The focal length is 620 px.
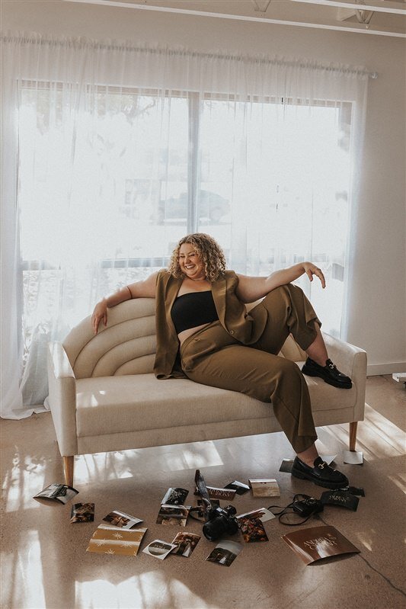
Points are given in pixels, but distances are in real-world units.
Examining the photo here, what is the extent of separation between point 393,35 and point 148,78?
173 centimetres

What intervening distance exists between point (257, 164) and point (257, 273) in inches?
31.4

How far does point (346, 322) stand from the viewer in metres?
4.94

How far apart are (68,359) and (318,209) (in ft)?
7.57

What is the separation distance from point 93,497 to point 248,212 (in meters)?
2.35

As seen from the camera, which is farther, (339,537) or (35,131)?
(35,131)

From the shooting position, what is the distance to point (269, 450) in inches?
144

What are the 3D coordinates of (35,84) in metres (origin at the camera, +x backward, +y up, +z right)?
(-3.97, 1.42, -1.08)

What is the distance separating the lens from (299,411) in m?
3.20

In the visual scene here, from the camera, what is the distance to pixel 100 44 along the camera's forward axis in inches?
159

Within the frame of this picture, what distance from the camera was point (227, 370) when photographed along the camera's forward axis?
3314mm

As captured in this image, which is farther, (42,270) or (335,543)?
(42,270)

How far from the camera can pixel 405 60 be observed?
4.84 m

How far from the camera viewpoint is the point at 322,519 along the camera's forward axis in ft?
9.46

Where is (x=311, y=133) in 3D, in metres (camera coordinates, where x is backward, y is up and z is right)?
(-4.61, 1.28, 0.82)

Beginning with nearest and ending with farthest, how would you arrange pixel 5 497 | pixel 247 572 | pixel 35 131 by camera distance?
1. pixel 247 572
2. pixel 5 497
3. pixel 35 131

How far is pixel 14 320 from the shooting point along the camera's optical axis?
163 inches

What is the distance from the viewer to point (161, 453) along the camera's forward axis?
3596 millimetres

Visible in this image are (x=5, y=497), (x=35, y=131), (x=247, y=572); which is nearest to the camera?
(x=247, y=572)

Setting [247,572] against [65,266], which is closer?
[247,572]

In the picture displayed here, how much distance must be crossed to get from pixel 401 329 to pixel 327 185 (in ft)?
4.62

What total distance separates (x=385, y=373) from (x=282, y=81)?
2.48 meters

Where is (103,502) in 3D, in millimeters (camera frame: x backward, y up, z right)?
(-3021, -972, -490)
